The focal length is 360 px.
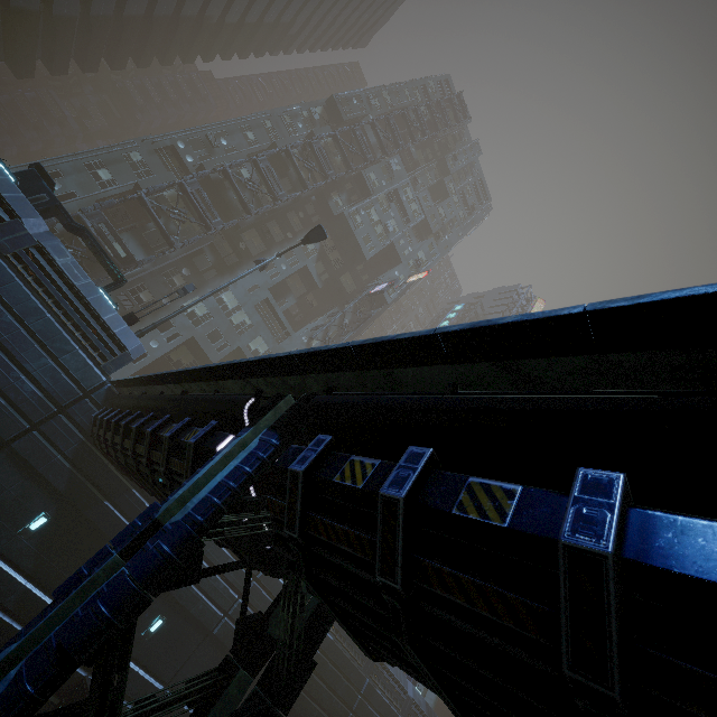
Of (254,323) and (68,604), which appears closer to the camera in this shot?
(68,604)

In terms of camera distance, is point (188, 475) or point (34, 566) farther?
point (34, 566)

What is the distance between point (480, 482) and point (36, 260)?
18.1 metres

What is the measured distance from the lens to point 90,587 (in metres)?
4.00

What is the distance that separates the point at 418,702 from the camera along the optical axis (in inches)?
1069

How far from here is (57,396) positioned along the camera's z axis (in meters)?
13.6

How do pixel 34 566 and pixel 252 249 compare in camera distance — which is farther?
pixel 252 249

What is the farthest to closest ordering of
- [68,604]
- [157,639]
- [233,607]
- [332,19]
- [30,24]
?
[332,19]
[30,24]
[233,607]
[157,639]
[68,604]

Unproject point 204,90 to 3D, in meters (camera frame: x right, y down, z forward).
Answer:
(-27.22, -47.41, 63.34)

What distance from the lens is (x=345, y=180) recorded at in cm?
4306

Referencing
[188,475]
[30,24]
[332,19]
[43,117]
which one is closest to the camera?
[188,475]

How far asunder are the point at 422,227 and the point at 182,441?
5531 cm

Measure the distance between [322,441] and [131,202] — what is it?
3468 cm

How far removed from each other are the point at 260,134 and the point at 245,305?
18201 mm

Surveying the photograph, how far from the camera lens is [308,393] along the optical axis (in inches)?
226

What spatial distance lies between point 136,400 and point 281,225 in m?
30.9

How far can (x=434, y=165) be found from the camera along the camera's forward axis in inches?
2359

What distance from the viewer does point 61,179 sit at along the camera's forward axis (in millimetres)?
25531

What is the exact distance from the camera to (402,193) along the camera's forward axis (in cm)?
4825

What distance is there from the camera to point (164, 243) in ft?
93.6

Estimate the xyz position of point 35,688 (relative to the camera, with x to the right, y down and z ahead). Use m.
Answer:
(-2.78, 2.84, 3.09)

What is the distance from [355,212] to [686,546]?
44008mm

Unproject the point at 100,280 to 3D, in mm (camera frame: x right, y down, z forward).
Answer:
(-17445, -5260, 24219)
